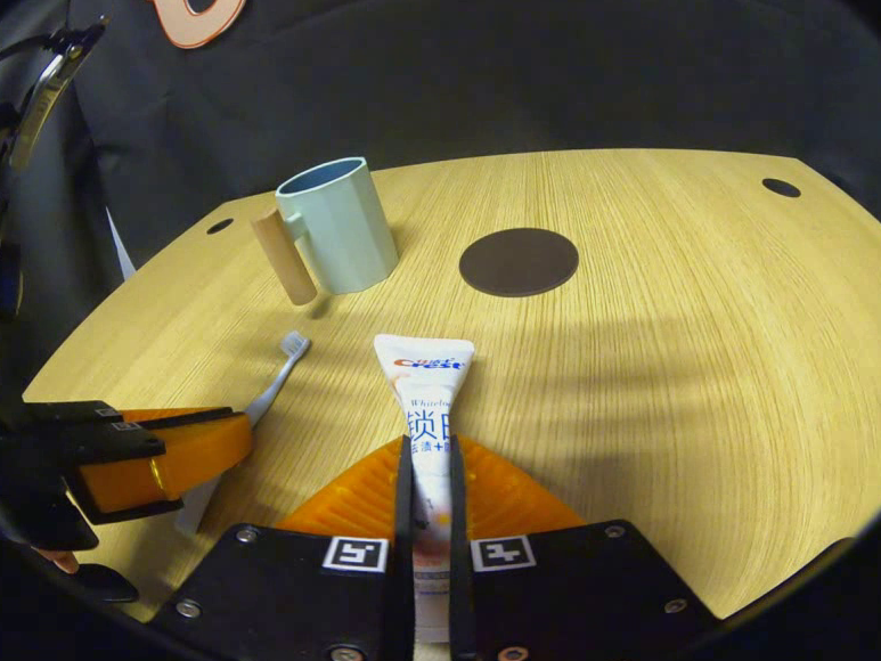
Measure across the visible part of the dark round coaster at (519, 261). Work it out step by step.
Physical size: about 9.0 cm
Opposite edges: (459, 262), (578, 262)
Size in the image = 578 - 459 = 119 px
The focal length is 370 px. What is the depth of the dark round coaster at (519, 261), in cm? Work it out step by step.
Depth = focal length * physical size / size in the image = 370 * 9.0 / 119 = 28.0 cm
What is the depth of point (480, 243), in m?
0.300
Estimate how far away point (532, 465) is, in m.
0.139
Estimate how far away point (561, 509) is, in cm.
8.1
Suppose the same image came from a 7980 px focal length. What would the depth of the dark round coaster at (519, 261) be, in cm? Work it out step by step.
Depth = focal length * physical size / size in the image = 7980 * 9.0 / 119 = 603.5 cm
